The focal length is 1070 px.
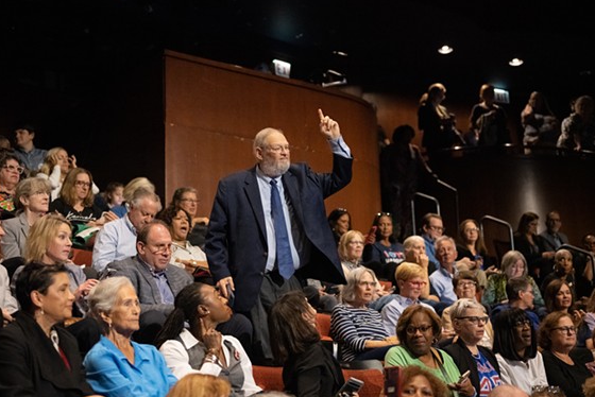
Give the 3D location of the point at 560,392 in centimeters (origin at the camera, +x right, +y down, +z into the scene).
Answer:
(114, 84, 462)

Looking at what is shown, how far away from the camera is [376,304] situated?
19.9 ft

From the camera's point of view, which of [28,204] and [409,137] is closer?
[28,204]

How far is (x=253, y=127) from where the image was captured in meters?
9.34

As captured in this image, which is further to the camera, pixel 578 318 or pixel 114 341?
pixel 578 318

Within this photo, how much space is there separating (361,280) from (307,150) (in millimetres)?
4163

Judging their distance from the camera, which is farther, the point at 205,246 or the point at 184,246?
the point at 184,246

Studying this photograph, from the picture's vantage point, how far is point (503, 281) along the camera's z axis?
24.8 feet

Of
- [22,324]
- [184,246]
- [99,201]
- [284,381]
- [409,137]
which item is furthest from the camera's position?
[409,137]

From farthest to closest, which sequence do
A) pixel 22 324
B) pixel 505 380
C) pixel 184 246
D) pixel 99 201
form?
pixel 99 201
pixel 184 246
pixel 505 380
pixel 22 324

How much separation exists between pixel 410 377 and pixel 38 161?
5.23m

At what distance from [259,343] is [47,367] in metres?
1.52

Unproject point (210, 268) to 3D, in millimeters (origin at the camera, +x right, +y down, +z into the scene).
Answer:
(-401, 322, 4933)

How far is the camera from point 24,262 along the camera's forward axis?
4947 millimetres

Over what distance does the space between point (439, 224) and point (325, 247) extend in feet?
12.4

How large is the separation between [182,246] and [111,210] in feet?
3.71

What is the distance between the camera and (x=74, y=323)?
405cm

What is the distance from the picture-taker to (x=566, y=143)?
12.3 metres

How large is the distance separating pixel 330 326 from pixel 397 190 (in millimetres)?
5172

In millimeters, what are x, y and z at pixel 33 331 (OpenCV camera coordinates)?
(-886, 447, 3570)

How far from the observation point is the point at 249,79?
9.39m

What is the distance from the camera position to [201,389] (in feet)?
10.0

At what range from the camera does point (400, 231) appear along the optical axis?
1030 centimetres
